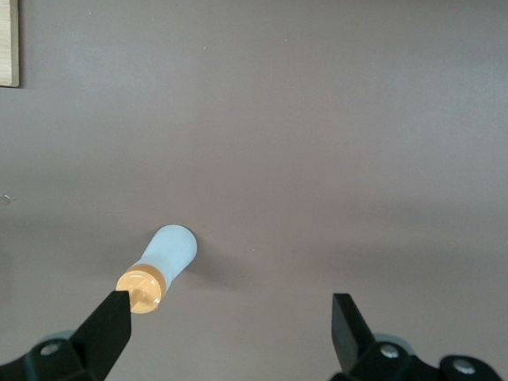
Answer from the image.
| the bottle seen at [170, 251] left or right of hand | Left |
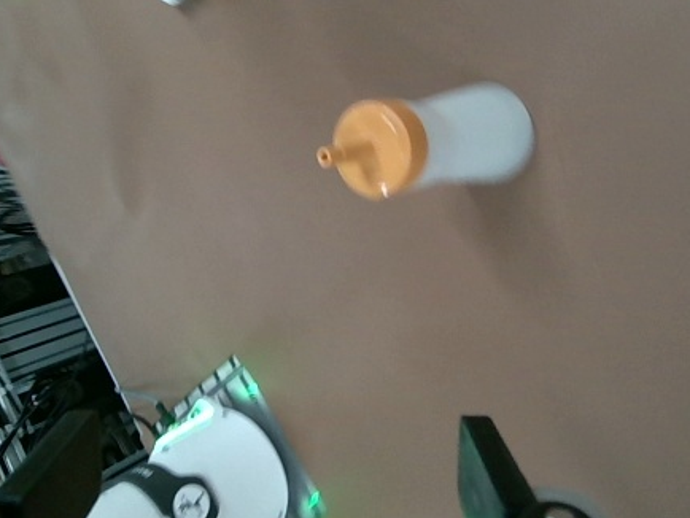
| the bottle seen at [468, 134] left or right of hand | Right |
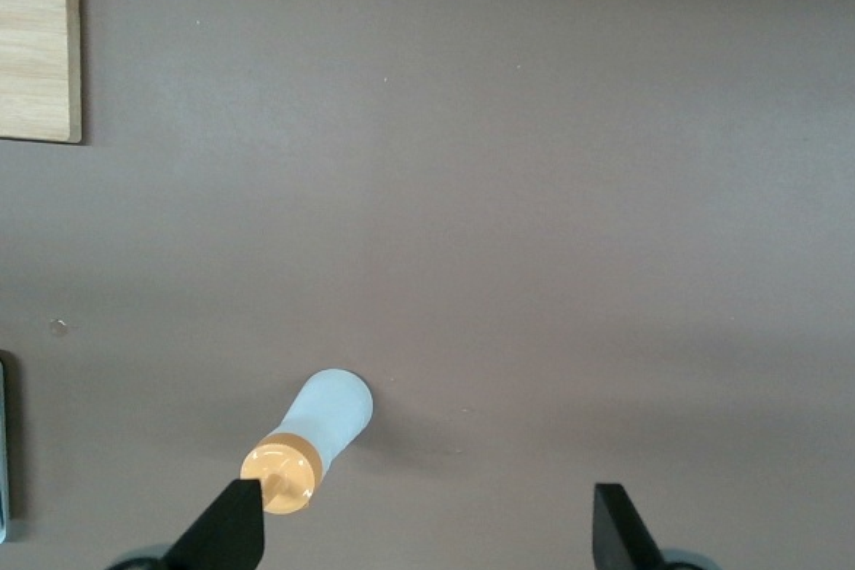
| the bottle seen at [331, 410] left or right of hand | Left |
